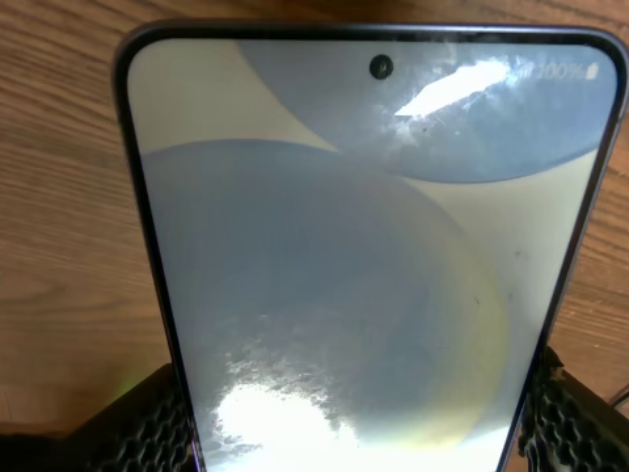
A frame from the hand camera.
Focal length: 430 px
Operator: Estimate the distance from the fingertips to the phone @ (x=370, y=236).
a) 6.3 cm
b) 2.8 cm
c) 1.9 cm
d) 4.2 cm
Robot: d
